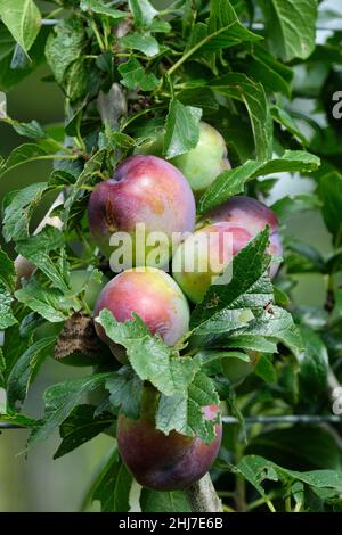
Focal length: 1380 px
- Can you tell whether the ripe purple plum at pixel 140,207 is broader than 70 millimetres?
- No
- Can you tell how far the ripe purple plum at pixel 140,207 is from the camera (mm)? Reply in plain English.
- The scene depth at the ripe purple plum at pixel 140,207 is 645 millimetres.
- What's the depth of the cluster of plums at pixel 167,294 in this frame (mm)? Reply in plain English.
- The scene depth at the cluster of plums at pixel 167,294 is 633 millimetres.
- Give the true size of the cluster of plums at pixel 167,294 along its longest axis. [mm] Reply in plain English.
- A ruler laid along the cluster of plums at pixel 167,294 would read about 173 millimetres.
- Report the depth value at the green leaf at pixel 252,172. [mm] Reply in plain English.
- From where the picture was taken, the green leaf at pixel 252,172 is about 662 millimetres away.
